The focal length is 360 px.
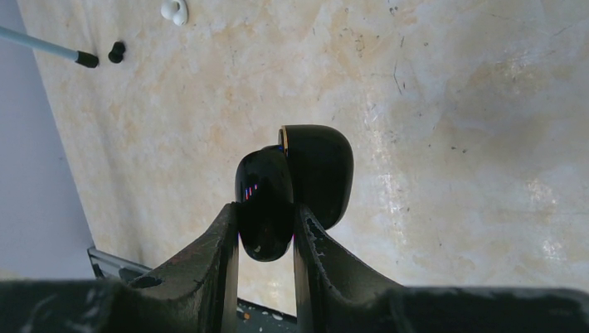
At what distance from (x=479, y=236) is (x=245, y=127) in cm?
19.0

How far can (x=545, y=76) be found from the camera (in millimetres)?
158

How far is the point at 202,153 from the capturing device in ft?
1.18

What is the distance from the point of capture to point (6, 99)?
68.4 cm

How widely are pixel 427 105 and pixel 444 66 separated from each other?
0.02 m

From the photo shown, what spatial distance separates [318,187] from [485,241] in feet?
0.37

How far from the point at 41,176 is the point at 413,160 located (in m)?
0.79

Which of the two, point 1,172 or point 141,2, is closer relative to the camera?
point 141,2

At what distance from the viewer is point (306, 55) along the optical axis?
0.792 ft

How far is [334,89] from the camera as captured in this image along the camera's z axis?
0.23m

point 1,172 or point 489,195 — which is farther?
point 1,172

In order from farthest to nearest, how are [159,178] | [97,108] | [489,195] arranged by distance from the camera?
1. [97,108]
2. [159,178]
3. [489,195]

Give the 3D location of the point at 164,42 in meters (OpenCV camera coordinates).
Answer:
(-0.132, -0.126, 0.354)

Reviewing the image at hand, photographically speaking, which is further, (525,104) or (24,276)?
(24,276)

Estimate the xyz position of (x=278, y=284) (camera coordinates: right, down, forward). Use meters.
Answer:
(-0.015, 0.110, 0.334)

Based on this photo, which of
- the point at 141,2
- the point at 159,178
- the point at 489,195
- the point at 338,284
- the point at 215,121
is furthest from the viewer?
the point at 159,178

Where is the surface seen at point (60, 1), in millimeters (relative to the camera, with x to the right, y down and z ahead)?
(-352, -249, 515)

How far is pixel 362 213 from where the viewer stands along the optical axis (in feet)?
0.81

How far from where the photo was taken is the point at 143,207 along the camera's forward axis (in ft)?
1.67

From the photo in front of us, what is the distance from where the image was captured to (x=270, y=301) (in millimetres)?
352

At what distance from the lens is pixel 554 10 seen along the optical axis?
0.493 ft

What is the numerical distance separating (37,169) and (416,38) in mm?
803

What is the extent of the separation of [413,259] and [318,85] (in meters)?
0.13
